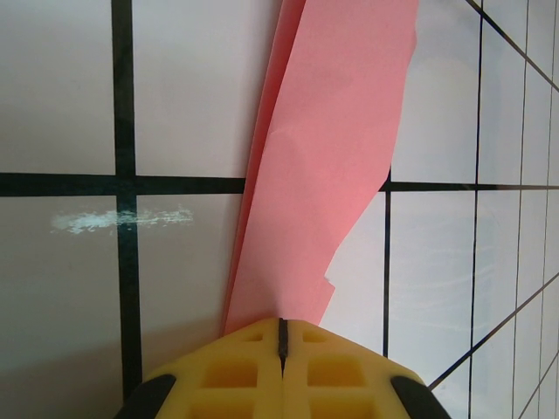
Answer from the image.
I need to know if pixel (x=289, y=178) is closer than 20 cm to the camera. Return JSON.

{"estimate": true}

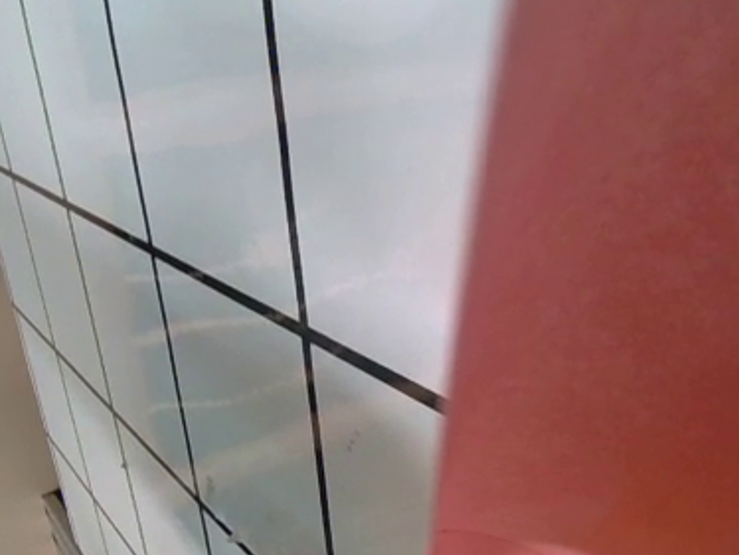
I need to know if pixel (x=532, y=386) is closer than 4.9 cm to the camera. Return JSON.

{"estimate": false}

